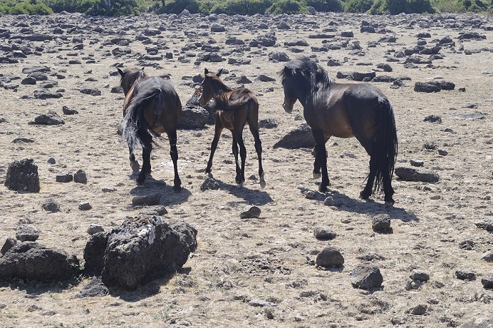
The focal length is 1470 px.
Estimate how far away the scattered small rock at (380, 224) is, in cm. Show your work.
Edges: (371, 223), (390, 223)
Actual size ~ 22.7 cm
Apparent size = 390 - 371 = 19 px
Distance = focal length * actual size / apparent size = 1470 * 22.7 / 19 = 1756.3 cm
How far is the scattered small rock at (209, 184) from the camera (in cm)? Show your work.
Edges: (200, 186), (219, 186)
Actual size ~ 28.7 cm
Apparent size = 219 - 200 = 19 px
Distance = focal length * actual size / apparent size = 1470 * 28.7 / 19 = 2220.5 cm
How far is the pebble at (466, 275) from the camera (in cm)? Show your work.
Edges: (454, 273), (476, 277)
Actual size ~ 20.8 cm
Apparent size = sqrt((476 - 454)**2 + (277 - 273)**2) = 22 px
Distance = focal length * actual size / apparent size = 1470 * 20.8 / 22 = 1389.8 cm
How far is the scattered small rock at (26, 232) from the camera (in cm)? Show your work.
Edges: (15, 232), (39, 232)
Actual size ~ 26.5 cm
Apparent size = 39 - 15 = 24 px
Distance = focal length * actual size / apparent size = 1470 * 26.5 / 24 = 1623.1 cm
